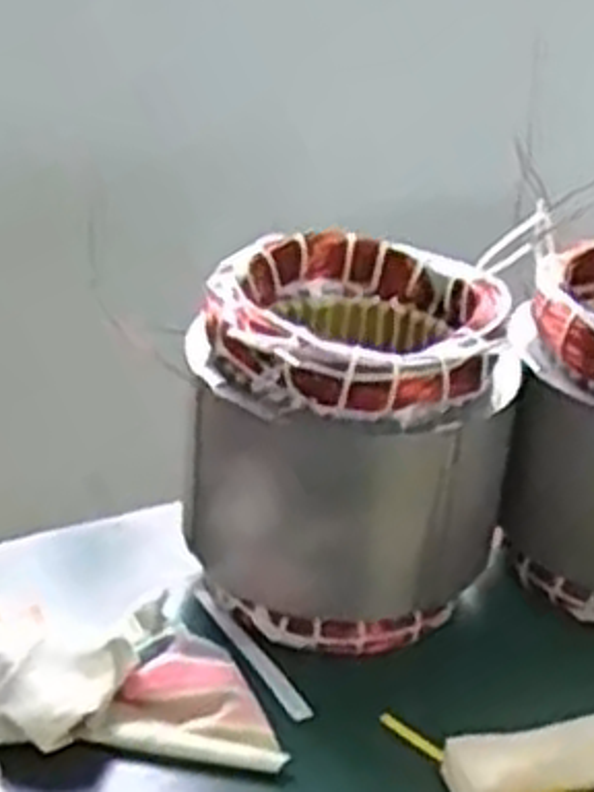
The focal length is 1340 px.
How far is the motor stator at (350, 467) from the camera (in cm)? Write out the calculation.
Endpoints: (350, 232), (350, 655)
True span ≈ 20.8 cm
Apparent span = 655 - 232 = 423 px
Depth = focal length · true span / apparent span = 1340 · 20.8 / 423 = 65.9 cm
